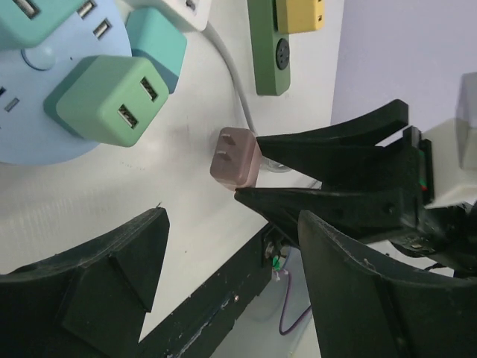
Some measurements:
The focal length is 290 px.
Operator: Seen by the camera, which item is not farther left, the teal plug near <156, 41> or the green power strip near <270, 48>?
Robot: the green power strip
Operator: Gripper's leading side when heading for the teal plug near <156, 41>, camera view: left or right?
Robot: left
